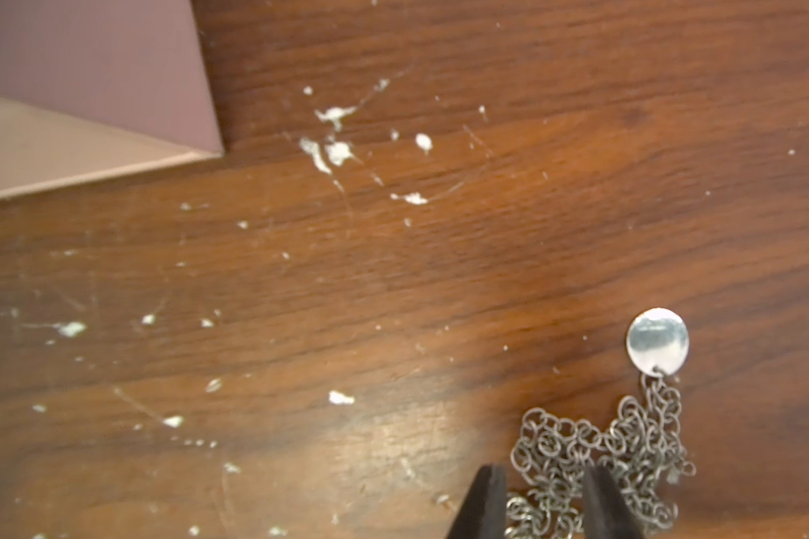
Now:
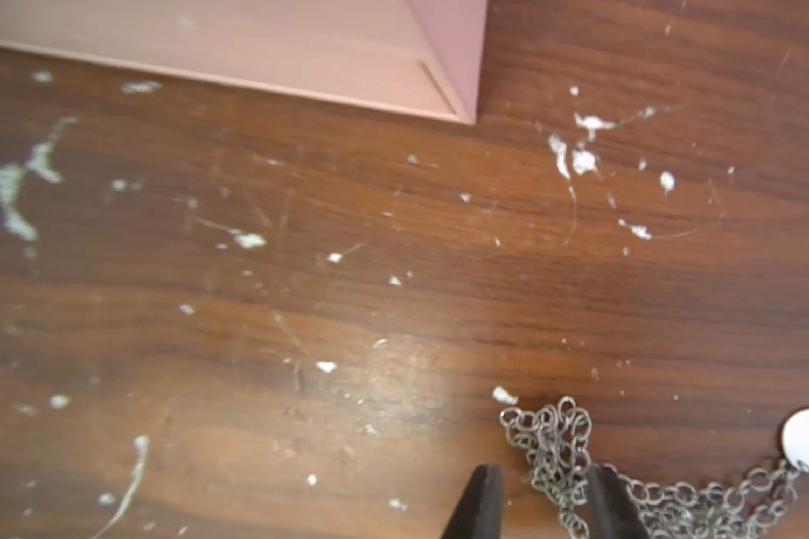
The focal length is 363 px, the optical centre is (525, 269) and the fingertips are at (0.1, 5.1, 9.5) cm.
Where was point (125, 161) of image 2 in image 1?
out of view
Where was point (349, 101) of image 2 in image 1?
[107, 175]
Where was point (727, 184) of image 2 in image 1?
[483, 123]
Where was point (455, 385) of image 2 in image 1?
[293, 402]
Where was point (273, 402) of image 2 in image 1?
[137, 469]
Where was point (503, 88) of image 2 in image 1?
[244, 112]
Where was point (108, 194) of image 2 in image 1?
out of view
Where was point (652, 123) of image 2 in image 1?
[390, 92]
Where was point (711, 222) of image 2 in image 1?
[480, 166]
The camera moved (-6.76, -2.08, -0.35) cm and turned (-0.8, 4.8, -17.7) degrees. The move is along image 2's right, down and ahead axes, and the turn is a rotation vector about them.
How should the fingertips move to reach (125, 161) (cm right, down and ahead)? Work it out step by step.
In image 1: out of view, so can't triangulate
Estimated depth ≈ 9.8 cm
Right of the camera ≈ -10.9 cm
Down from the camera ≈ -2.7 cm
From the fingertips = (right, down, depth) - fingertips = (-10.9, -2.7, 9.8) - (0.1, 5.1, 9.5) = (-11.0, -7.8, 0.3) cm
Between the fingers? no
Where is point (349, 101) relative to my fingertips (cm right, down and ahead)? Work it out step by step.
In image 1: (107, 175)
Lens distortion: small
Without the rotation = (107, 175) rotated by (0.8, -4.8, 17.7) degrees = (83, 18)
Parallax in x = 83 - 349 = -266 px
Pixels from centre = 83 - 525 = -442 px
Depth = (focal length · move right - pixels from centre · move ahead) / parallax = (363 · (-6.76) - (-442) · (-0.35)) / (-266) = (-2453.88 - 154.7) / (-266) = -2608.58 / (-266) = 9.8 cm
Right of the camera ≈ -4.8 cm
Down from the camera ≈ -4.2 cm
From the fingertips = (right, down, depth) - fingertips = (-4.8, -4.2, 9.8) - (0.1, 5.1, 9.5) = (-4.9, -9.3, 0.3) cm
Between the fingers? no
